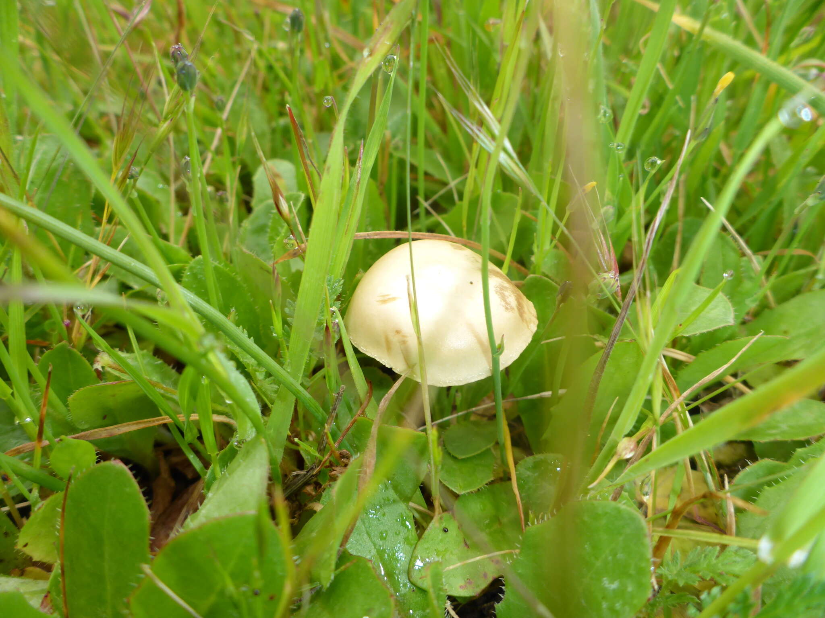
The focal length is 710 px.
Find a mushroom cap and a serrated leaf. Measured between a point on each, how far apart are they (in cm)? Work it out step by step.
Mushroom cap: pixel (438, 314), depth ≈ 12.9 cm
Serrated leaf: pixel (469, 542), depth ≈ 12.4 cm
Difference in the image plane ≈ 4.0 cm
Depth difference = 12.9 − 12.4 = 0.5 cm
Straight-line distance = √(difference in the image plane² + depth difference²) = √(4.0² + 0.5²) = 4.0 cm
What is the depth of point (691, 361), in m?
0.145
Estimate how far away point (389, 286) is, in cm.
13.2
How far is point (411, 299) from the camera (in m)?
0.126
